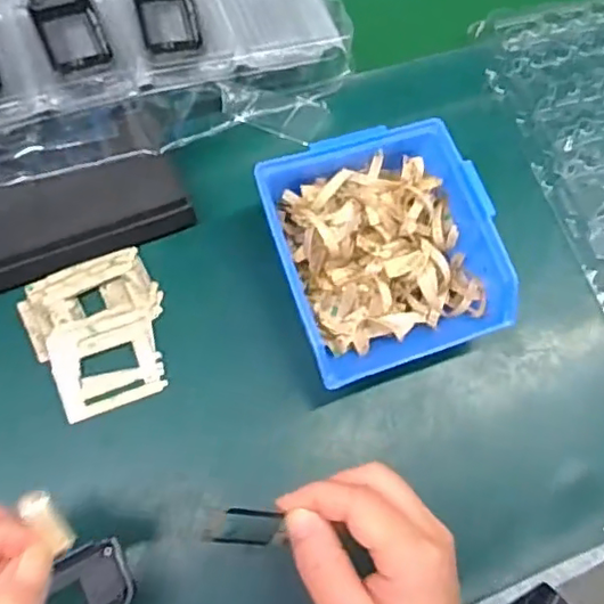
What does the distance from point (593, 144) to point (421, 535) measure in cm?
32.0

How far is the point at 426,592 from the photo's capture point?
0.293 metres

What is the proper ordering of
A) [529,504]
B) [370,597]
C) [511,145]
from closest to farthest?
[370,597], [529,504], [511,145]

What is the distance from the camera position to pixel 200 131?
1.402 ft

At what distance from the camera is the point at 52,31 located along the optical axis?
1.337 feet

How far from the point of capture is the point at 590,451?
1.305 ft

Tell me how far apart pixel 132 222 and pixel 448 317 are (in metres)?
0.202

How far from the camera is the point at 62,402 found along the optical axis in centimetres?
39.7

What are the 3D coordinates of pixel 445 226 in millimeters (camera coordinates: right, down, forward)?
(91, -49, 401)

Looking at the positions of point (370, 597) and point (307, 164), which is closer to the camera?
point (370, 597)

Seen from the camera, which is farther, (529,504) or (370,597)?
(529,504)

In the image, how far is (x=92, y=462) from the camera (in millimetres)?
394

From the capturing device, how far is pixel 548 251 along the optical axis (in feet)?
1.461

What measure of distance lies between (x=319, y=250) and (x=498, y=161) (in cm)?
16.1

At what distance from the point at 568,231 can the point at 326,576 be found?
279 mm

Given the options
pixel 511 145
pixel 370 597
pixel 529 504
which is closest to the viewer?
pixel 370 597

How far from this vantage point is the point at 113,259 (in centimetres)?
42.0

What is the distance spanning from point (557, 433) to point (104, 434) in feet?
0.884

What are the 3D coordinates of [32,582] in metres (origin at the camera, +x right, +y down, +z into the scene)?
(-0.090, 0.095, 0.251)

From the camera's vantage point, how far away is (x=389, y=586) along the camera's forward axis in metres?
0.294

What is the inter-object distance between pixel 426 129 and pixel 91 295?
0.746 feet

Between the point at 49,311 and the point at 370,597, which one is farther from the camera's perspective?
the point at 49,311

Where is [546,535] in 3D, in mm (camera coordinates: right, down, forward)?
(145, 135, 382)
